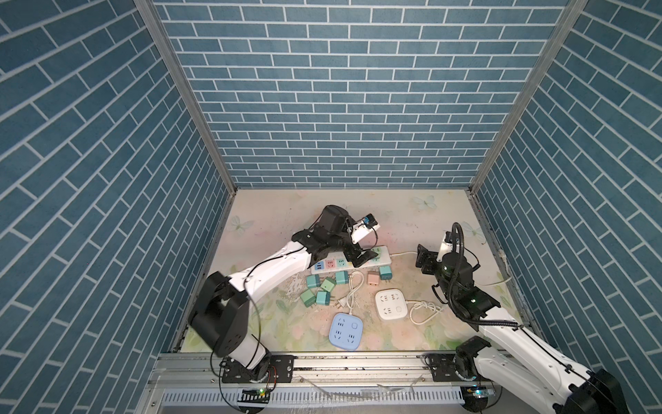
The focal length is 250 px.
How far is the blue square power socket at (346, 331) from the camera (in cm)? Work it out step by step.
True size ≈ 10.5 cm
Edge pixels: (329, 328), (362, 334)
Apparent size = √((362 - 329)² + (334 - 328)²) = 34 px
Depth = focal length × true size / apparent size = 250 × 10.5 / 34 = 77.2 cm
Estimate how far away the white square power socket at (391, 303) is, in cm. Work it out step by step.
True size ≈ 9.8 cm
Edge pixels: (389, 288), (393, 318)
Apparent size = √((393 - 389)² + (318 - 288)²) = 30 px
Depth = focal length × true size / apparent size = 250 × 9.8 / 30 = 81.7 cm
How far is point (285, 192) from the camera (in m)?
1.23
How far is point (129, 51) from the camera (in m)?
0.69
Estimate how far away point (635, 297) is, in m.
0.58
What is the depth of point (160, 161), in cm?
78.1
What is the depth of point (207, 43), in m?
0.79
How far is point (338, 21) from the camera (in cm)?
74.5
